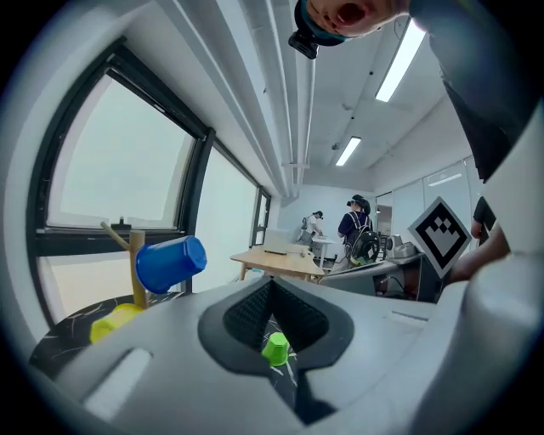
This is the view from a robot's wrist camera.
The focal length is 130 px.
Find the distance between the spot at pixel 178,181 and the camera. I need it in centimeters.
About 80.0 cm.
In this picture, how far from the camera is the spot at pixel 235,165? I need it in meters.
About 1.531 m.
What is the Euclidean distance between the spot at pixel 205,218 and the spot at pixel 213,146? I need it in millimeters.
About 709 mm.
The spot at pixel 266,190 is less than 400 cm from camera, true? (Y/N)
Y.
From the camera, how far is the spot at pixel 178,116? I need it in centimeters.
About 57.9 cm.
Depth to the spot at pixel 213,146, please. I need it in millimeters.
About 1099 mm.
